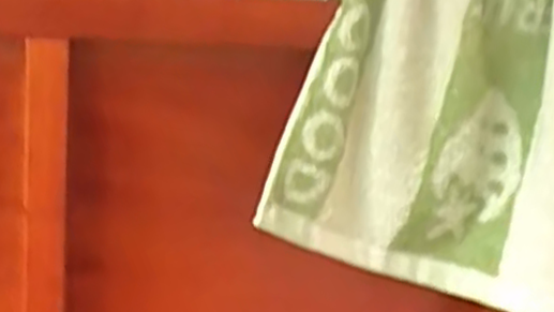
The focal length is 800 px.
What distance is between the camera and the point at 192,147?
577mm

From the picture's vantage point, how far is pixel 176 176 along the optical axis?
58.2cm

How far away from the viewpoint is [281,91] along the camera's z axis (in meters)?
0.580

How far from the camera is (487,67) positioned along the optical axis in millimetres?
551

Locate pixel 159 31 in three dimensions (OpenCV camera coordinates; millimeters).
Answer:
(-79, -84, 536)

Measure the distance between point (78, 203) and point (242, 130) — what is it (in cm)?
12.9

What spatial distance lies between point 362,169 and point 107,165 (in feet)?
0.583

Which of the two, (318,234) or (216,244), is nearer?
(318,234)

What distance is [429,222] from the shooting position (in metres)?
0.566

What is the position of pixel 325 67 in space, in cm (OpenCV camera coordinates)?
(3.1, -5.7, 51.6)

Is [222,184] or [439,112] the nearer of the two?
[439,112]

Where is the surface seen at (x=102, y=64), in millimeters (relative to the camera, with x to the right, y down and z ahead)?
(-118, -61, 534)

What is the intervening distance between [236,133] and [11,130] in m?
0.159

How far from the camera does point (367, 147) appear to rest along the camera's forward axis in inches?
21.28

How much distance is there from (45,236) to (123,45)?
137mm

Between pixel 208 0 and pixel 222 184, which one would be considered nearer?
pixel 208 0

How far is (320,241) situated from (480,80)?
15.0cm

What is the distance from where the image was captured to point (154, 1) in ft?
1.729

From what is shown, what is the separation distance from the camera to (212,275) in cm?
61.5

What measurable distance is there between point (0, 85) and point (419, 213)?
11.81 inches

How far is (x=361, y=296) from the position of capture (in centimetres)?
63.2
